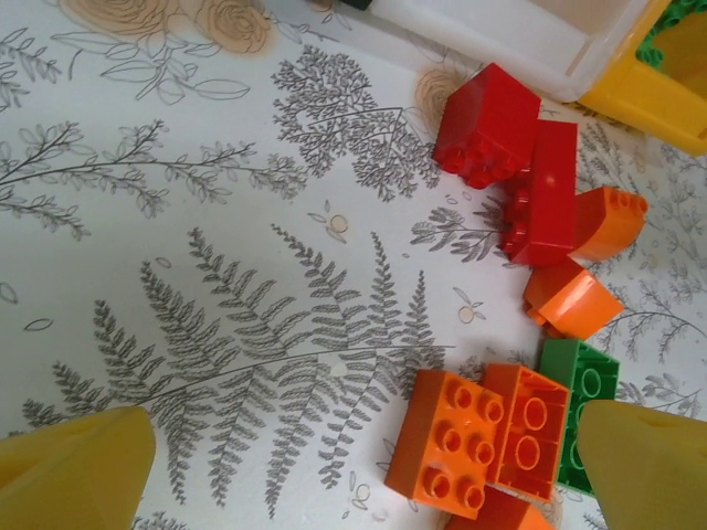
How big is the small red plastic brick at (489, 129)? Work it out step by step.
True size: about 5.2 cm
Opposite edges: (473, 187), (505, 72)
Size in the image = sqrt((505 - 473)^2 + (187 - 72)^2) = 119 px
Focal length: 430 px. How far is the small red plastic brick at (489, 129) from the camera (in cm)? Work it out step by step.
Depth = focal length * true size / size in the image = 430 * 5.2 / 119 = 18.8 cm
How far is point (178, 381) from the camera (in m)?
0.14
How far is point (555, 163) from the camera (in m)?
0.20
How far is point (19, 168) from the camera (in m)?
0.13
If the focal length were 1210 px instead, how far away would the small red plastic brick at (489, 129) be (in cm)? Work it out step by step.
Depth = focal length * true size / size in the image = 1210 * 5.2 / 119 = 52.9 cm
